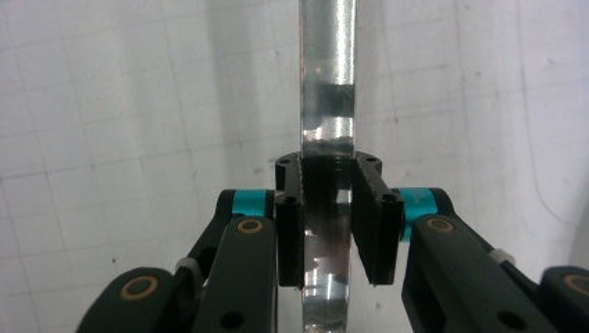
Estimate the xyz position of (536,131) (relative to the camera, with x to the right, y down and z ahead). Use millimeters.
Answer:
(107, -15, 132)

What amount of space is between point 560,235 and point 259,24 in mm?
166

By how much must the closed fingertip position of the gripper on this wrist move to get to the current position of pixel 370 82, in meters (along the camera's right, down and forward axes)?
(0.024, -0.043, 0.020)

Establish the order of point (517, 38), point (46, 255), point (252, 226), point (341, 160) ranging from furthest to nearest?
point (46, 255) > point (517, 38) > point (341, 160) > point (252, 226)

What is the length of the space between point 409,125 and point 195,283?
110mm

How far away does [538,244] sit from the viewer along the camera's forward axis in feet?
0.454

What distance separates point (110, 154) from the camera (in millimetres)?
142

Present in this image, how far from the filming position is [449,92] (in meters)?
0.132

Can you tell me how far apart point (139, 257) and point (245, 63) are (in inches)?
4.18

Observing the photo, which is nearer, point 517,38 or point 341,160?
point 341,160

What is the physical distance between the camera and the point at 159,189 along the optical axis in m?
0.143

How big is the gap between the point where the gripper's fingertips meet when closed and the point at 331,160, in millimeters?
23

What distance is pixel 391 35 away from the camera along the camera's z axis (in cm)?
13.0

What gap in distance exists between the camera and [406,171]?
137 millimetres

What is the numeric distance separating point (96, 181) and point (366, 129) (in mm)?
129

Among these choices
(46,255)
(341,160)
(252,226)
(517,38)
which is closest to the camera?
(252,226)

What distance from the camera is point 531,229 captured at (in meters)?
0.138

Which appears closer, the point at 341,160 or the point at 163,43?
the point at 341,160

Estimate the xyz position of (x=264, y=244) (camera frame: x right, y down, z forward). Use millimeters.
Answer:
(-6, 16, 62)

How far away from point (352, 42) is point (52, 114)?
0.465ft

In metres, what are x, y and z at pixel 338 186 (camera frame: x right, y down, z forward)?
(0.013, 0.006, 0.091)

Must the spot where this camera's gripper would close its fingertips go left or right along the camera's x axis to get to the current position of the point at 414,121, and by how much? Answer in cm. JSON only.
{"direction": "right", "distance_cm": 4.4}

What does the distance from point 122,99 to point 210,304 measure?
0.124m

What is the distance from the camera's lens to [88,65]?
0.450 feet

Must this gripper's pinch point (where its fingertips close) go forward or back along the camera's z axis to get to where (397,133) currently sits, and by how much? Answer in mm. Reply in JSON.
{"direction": "forward", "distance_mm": 22}

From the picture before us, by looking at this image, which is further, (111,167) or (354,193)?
(111,167)

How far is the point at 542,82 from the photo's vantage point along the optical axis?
0.425 ft
